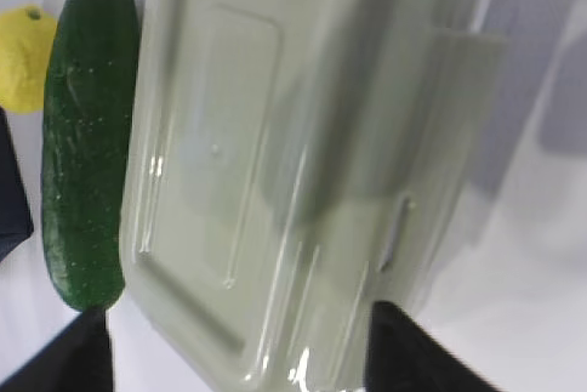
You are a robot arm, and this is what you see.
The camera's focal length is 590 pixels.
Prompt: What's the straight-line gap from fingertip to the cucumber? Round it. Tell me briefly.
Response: 7 in away.

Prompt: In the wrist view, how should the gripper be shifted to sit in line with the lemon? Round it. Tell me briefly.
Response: 4 in to the left and 1 in up.

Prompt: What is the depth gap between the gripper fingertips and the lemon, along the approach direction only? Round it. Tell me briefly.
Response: Close to 9 in.

